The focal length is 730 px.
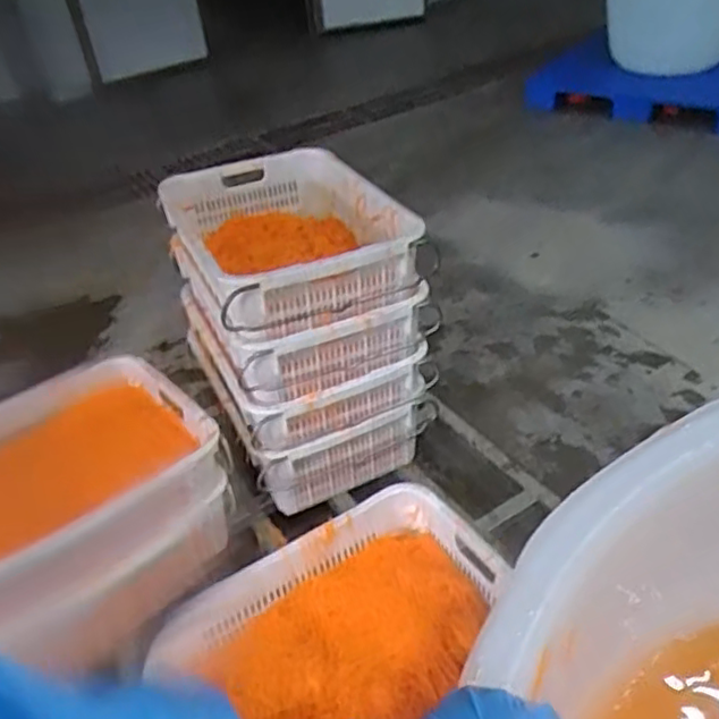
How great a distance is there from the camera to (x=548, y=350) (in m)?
2.37

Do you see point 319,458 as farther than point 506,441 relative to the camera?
No

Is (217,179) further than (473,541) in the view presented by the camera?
Yes

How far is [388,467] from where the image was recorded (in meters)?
1.77

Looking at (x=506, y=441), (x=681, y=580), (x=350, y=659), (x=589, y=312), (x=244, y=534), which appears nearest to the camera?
(x=681, y=580)

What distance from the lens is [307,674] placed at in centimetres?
120.6

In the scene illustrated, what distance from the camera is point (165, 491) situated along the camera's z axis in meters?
1.49

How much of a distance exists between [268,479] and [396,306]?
487 mm

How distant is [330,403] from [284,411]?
108 mm

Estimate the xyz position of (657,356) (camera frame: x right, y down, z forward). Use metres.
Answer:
(0.971, -0.009, 2.378)

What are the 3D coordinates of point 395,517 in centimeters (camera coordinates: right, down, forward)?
(7.0, 30.9, 142.6)

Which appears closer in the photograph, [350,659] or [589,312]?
[350,659]

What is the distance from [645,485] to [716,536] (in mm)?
142

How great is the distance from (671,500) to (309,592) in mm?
833

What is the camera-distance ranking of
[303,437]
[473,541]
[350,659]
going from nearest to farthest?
[350,659] → [473,541] → [303,437]

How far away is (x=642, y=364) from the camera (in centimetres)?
235.8

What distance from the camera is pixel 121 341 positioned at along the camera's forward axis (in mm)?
2792

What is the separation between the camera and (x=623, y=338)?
7.840 ft

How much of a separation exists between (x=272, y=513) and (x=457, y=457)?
52.3 centimetres

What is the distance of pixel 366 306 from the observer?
1.46 meters

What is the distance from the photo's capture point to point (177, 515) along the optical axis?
1517mm

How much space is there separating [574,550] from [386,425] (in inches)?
41.92

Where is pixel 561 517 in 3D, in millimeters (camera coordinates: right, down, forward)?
(163, 128, 588)
